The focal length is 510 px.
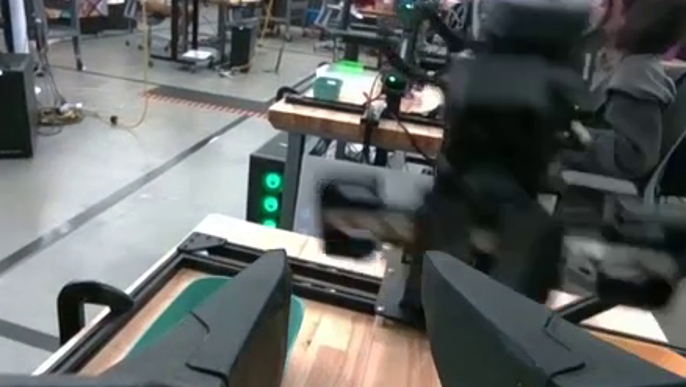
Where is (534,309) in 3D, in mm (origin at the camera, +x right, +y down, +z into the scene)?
(29, 18, 79)

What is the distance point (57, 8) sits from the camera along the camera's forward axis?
5.616 meters

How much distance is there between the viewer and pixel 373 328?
0.709m

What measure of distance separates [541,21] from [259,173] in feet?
7.126

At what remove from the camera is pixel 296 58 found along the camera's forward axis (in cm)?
659.5

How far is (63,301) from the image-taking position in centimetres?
63.1

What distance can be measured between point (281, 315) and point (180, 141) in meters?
4.053

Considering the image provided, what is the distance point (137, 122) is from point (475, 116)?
14.376ft

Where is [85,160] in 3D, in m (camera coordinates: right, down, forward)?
(-1.759, -0.225, 3.360)

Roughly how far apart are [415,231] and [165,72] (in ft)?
20.183

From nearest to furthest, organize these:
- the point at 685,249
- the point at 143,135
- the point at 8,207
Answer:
the point at 685,249, the point at 8,207, the point at 143,135

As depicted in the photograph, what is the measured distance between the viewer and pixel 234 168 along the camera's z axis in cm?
358.7

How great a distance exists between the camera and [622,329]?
2.461 ft

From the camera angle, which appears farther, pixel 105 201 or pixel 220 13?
pixel 220 13

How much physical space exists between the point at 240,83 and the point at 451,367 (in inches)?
237.71

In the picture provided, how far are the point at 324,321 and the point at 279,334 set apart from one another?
636 mm

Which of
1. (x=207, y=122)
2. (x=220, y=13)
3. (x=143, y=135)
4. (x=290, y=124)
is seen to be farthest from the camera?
(x=220, y=13)

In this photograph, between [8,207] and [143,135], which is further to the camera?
[143,135]

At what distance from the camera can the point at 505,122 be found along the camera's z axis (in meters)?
0.258

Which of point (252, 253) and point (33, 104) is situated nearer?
point (252, 253)

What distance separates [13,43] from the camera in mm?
3703

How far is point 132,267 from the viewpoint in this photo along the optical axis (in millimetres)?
2288

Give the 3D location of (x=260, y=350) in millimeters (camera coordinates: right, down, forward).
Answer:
(-12, 22, 72)
